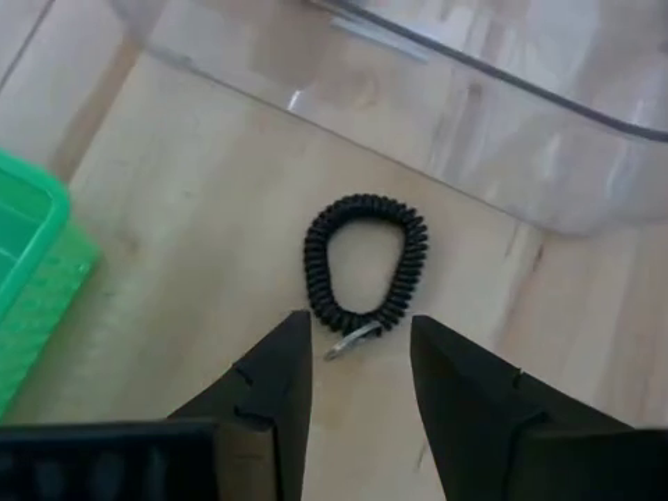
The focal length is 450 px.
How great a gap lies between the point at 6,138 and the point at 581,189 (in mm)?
235

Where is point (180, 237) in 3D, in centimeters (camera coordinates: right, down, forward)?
(-6.0, -0.5, 17.4)

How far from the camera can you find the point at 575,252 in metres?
0.183

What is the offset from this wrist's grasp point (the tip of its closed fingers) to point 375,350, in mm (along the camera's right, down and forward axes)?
(7, 18, 61)

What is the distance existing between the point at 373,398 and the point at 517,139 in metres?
0.121

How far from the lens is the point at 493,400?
0.219ft

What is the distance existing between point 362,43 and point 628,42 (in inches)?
4.73

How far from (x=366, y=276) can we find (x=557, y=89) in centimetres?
11.8

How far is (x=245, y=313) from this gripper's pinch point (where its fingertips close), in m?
0.074

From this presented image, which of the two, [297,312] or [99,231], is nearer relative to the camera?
[297,312]

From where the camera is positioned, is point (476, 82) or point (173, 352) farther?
point (476, 82)

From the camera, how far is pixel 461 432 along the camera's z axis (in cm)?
7.8

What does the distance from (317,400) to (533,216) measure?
11.3cm

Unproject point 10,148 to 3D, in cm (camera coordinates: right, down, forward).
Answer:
(-13.0, -4.1, 17.7)

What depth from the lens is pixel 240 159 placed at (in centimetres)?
18.2

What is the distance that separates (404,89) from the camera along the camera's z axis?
0.629 ft

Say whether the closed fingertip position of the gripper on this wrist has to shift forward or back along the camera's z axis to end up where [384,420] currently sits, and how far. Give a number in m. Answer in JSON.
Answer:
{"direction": "forward", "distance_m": 0.057}

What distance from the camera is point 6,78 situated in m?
0.182

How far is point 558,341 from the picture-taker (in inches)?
6.91

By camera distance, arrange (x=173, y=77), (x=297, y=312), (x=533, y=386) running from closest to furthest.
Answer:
(x=533, y=386) < (x=297, y=312) < (x=173, y=77)

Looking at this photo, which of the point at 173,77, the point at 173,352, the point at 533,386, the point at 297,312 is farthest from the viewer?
the point at 173,77

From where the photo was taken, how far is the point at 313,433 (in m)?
0.164

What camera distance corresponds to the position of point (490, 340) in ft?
0.571

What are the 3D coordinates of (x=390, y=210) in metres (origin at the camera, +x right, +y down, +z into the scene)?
(0.022, -0.015, 0.177)

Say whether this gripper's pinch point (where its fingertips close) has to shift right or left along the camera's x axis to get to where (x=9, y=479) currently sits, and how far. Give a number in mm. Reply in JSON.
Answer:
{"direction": "left", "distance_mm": 35}

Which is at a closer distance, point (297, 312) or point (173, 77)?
point (297, 312)

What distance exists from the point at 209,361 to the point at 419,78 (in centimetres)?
14.4
